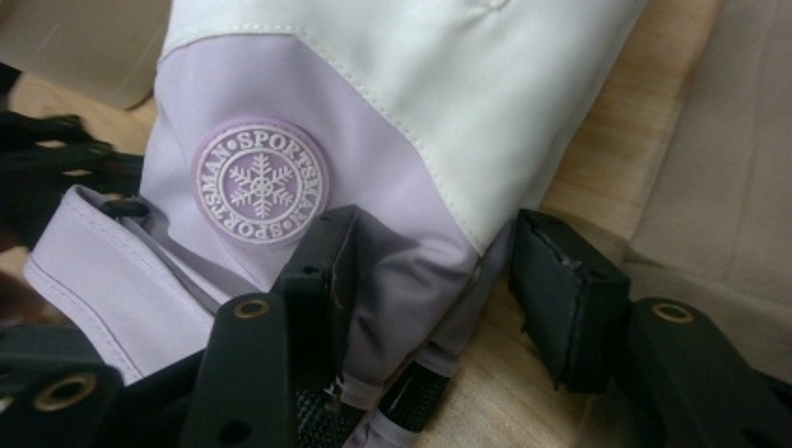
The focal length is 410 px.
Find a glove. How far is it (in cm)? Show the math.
Position in the image: (396, 107)
Endpoints: (159, 75), (507, 255)
Apparent span = sqrt((507 - 159)^2 + (255 - 75)^2) = 392 px
Physical span ≈ 9.0 cm
Depth = focal length * physical span / apparent span = 410 * 9.0 / 392 = 9.4 cm
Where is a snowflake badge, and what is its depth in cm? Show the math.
Position in the image: (260, 163)
Endpoints: (198, 199), (324, 167)
Apparent span = sqrt((324 - 198)^2 + (199 - 167)^2) = 130 px
Physical span ≈ 2.9 cm
Depth = focal length * physical span / apparent span = 410 * 2.9 / 130 = 9.1 cm
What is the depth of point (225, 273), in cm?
9.8
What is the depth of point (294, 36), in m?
0.08
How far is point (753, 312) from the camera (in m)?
0.09
